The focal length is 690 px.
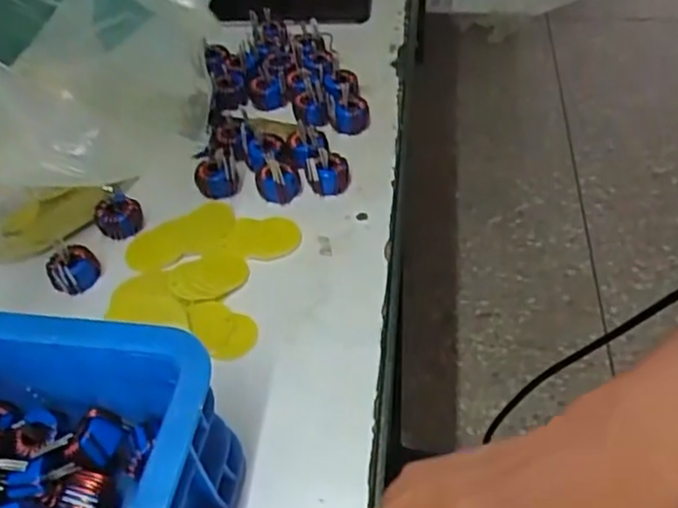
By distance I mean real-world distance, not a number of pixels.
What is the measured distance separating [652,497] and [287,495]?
20.0cm

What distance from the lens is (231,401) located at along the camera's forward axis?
1.339ft

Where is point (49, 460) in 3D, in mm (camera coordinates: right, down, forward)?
(-148, 106, 352)

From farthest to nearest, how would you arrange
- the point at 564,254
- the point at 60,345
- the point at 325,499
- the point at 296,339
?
the point at 564,254 > the point at 296,339 > the point at 325,499 > the point at 60,345

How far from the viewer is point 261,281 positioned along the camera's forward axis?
46.7 cm

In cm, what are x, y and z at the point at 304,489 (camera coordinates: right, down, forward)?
(-1.8, 12.6, 37.0)

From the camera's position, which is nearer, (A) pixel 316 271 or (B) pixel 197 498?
(B) pixel 197 498

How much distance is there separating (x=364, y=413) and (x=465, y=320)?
1008mm

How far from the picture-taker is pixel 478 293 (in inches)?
56.30

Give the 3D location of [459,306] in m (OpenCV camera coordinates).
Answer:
(0.243, 0.107, 1.395)

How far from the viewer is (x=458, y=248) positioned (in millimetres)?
1492

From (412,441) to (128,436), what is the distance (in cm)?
93.5

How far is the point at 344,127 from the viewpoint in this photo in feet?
1.854

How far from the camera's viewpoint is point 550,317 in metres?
1.398

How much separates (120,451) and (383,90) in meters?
0.386

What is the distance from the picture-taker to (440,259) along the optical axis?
4.704 feet

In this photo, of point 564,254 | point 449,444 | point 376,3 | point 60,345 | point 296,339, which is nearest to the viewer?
point 60,345

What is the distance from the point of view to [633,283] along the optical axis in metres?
1.469

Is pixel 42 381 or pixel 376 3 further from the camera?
pixel 376 3

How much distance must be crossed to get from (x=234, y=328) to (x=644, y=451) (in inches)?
10.44

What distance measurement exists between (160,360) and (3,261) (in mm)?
232

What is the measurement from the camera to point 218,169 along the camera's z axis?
20.26 inches

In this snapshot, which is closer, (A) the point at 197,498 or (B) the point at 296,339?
(A) the point at 197,498
